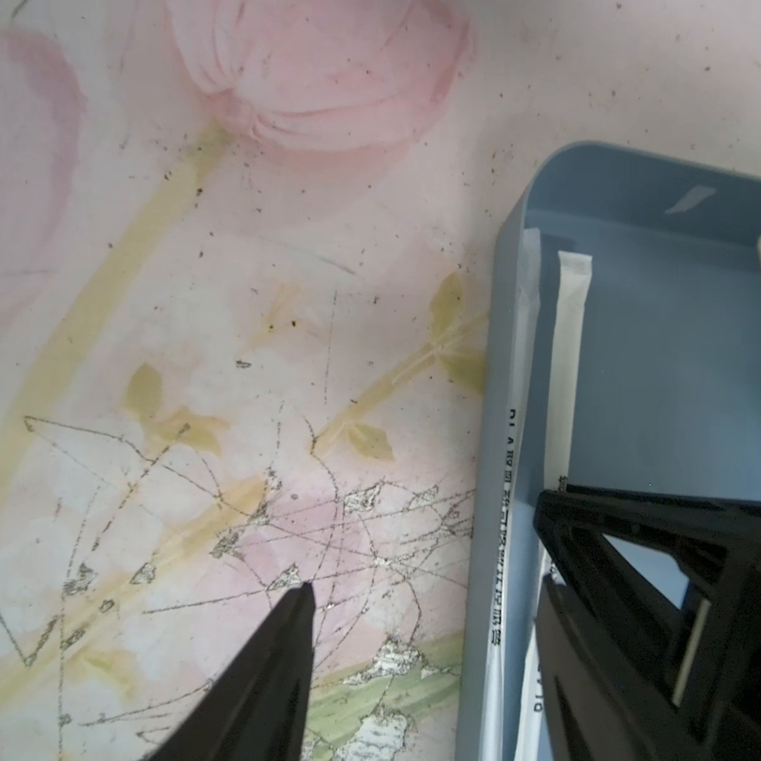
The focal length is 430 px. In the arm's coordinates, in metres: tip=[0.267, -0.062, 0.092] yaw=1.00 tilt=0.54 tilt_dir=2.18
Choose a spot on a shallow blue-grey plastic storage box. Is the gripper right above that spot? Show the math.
Shallow blue-grey plastic storage box: pixel (699, 416)
Spot straight below the gripper: (386, 513)
Offset right in the image: about 0.143 m
Offset up in the image: about 0.033 m
Image right, in the arm's axes = (cos(yaw), sin(yaw)) = (cos(1.00), sin(1.00)) = (0.540, 0.841)
Image up, in the arm's axes = (-sin(yaw), cos(yaw)) = (-0.841, 0.540)
Move = offset right * image right + offset up * image up = 0.143 * (0.540, 0.841) + 0.033 * (-0.841, 0.540) = (0.049, 0.138) m
Target = tip + move = (0.267, -0.062) + (0.049, 0.138) = (0.316, 0.076) m
Distance to move = sqrt(0.049^2 + 0.138^2) = 0.146 m
Lined up (within 0.02 m)? 0.146 >= 0.02, so no
